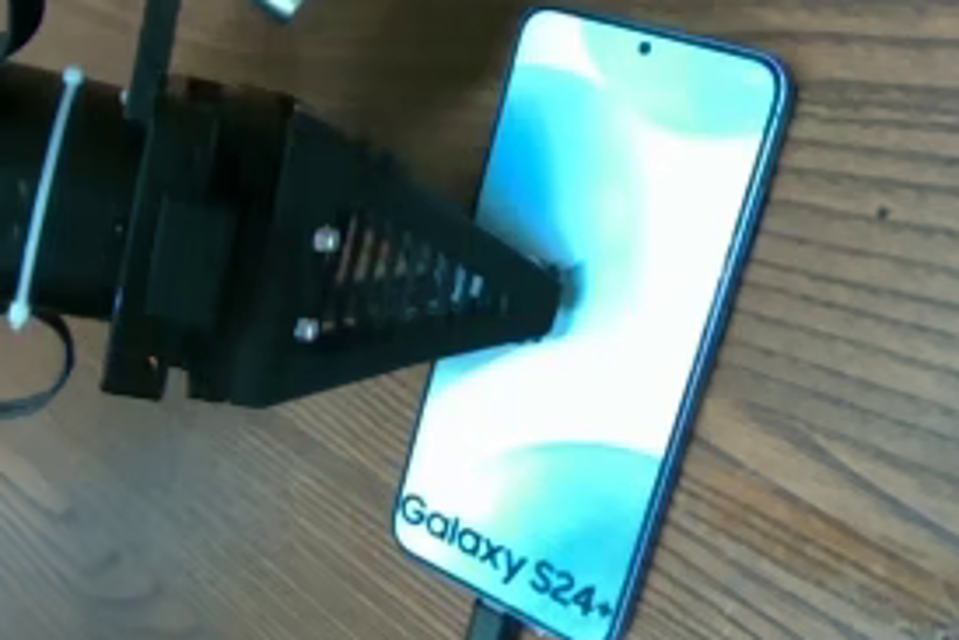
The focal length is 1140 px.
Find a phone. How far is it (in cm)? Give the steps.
Location: (638, 131)
Opposite edges: (511, 609), (664, 34)
Span in the image = √((664 − 511)² + (609 − 34)²) = 595 px
Physical span ≈ 15.7 cm
Distance = focal length × physical span ÷ span in the image = 1140 × 15.7 ÷ 595 = 30.1 cm
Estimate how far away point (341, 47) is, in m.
0.37
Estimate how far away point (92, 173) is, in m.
0.24
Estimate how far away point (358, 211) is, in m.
0.25
